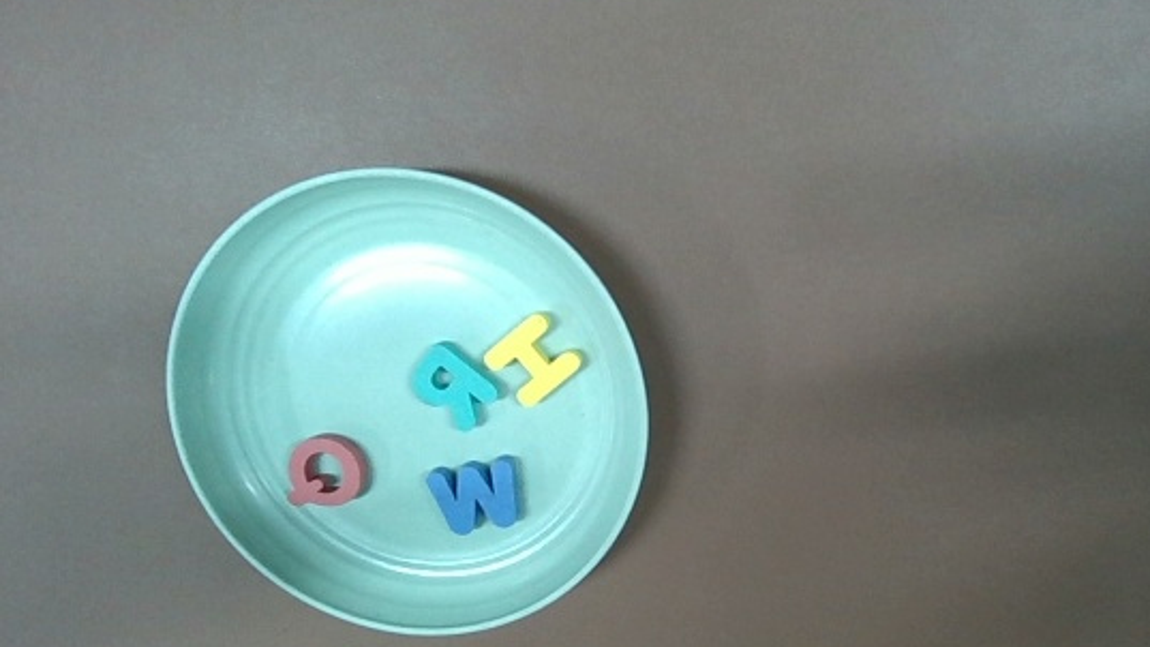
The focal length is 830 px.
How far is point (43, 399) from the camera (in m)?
0.367
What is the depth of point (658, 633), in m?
0.392
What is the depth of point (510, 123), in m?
0.333
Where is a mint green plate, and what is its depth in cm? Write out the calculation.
Position in the image: (315, 305)
Edges: (170, 401), (645, 401)
Apparent size = 645 - 170 = 475 px
True size: about 19.6 cm
Depth = focal length * true size / apparent size = 830 * 19.6 / 475 = 34.2 cm
